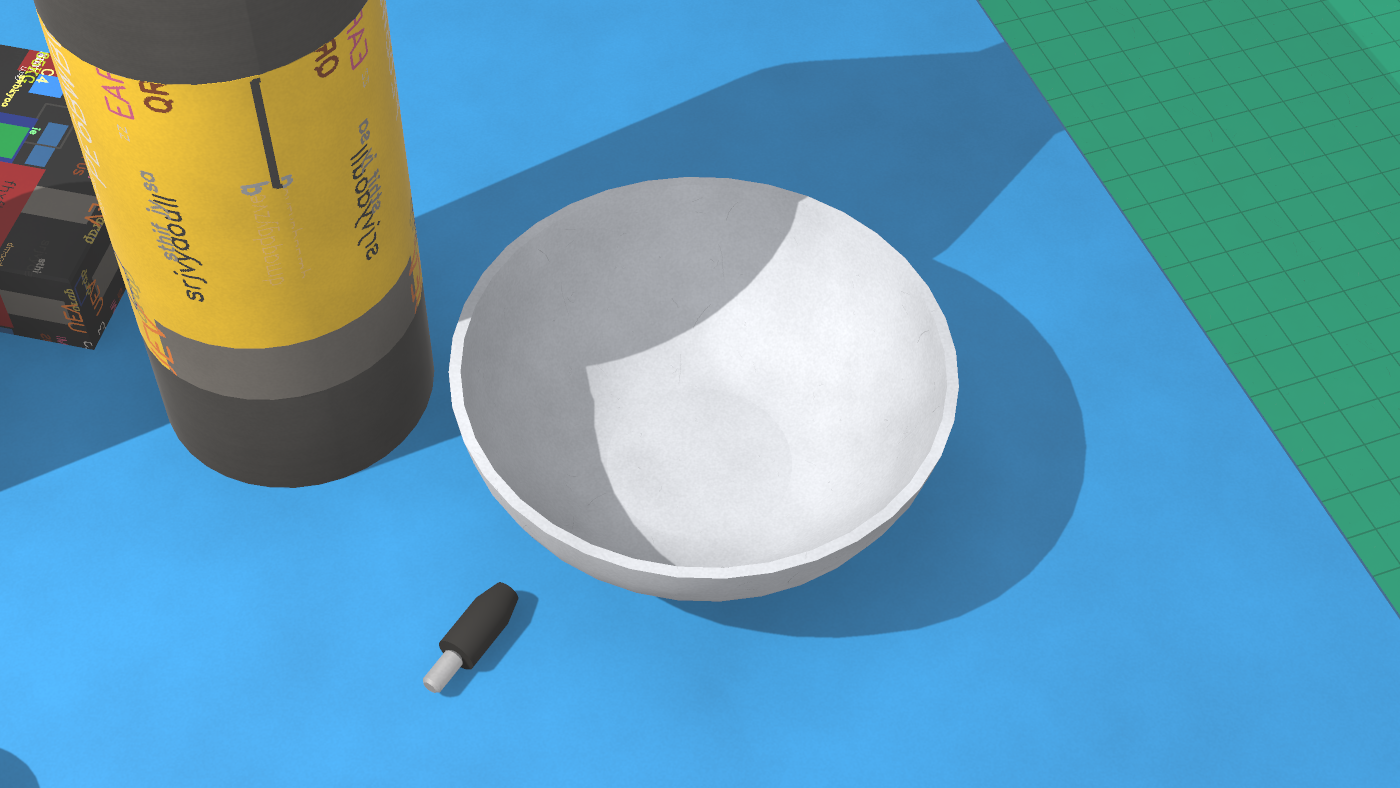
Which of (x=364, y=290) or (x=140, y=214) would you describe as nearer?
(x=140, y=214)

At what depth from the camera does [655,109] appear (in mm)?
616

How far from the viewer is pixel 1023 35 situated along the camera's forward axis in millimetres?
1933

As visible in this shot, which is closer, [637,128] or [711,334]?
[711,334]

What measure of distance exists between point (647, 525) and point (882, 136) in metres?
0.169

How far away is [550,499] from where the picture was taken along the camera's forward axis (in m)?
0.509

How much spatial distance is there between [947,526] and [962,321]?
0.240ft

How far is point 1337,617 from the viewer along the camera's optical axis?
507 millimetres

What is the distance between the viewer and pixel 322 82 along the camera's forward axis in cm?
41.9

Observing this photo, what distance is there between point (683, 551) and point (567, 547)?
57mm

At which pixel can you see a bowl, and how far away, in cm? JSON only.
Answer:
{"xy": [703, 386], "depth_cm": 54.3}

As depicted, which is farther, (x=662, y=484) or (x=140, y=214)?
(x=662, y=484)

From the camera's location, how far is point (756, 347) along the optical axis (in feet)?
1.792

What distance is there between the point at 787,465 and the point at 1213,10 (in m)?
1.578

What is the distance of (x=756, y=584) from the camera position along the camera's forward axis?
45.9cm

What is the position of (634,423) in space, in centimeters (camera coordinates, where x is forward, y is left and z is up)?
(53.5, 1.8, -0.8)

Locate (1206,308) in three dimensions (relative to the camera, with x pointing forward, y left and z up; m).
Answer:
(1.720, -0.455, 0.077)

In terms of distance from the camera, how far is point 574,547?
1.498 ft
